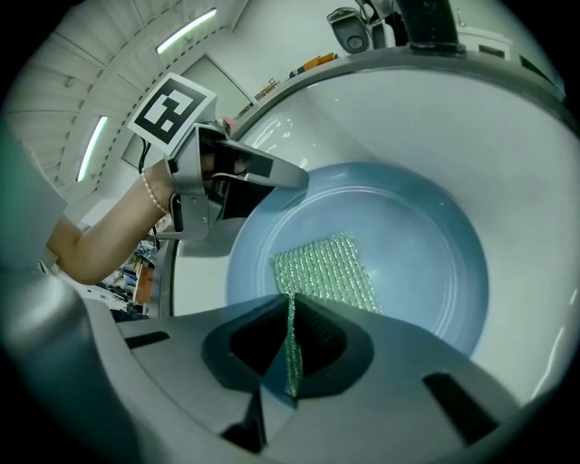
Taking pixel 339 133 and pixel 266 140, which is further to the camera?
pixel 266 140

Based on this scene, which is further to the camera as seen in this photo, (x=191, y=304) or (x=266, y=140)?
(x=266, y=140)

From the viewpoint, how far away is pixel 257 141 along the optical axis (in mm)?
202

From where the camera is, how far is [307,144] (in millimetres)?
186

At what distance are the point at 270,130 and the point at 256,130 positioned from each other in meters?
0.025

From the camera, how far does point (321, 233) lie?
0.136m

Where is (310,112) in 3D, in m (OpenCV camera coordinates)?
(0.031, -0.179, 0.172)

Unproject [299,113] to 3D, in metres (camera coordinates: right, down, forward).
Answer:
(0.015, -0.186, 0.182)

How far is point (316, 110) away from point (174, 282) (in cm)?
33.1

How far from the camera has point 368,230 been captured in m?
0.124

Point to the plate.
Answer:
(427, 245)

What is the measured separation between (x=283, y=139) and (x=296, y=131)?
25mm

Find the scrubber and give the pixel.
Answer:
(332,273)

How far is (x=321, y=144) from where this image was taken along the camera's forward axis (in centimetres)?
17.7

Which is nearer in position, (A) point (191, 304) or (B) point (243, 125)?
(A) point (191, 304)

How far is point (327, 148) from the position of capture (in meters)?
0.172

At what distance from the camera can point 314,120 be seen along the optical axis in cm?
17.5

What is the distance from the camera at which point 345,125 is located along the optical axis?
151 millimetres

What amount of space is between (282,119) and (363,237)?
0.223 m
